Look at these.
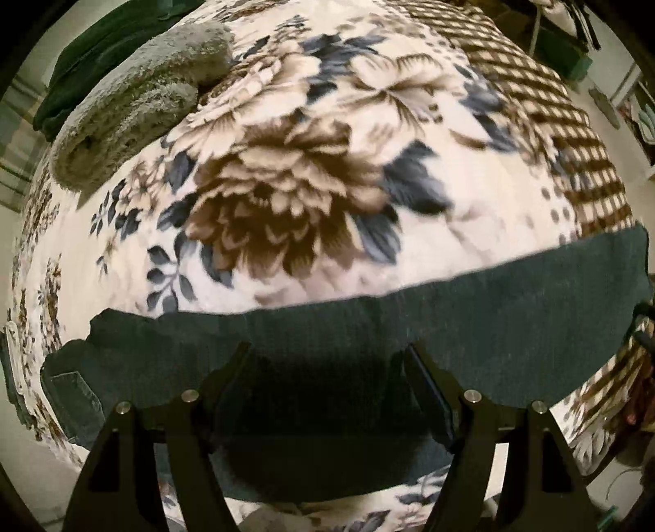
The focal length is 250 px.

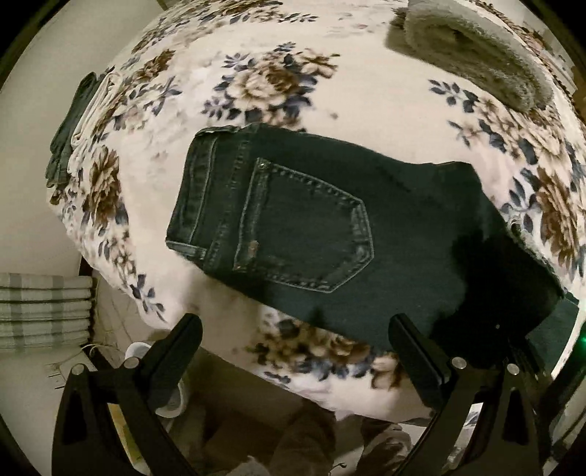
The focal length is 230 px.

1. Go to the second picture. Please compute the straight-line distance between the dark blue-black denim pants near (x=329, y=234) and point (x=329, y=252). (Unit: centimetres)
1.6 centimeters.
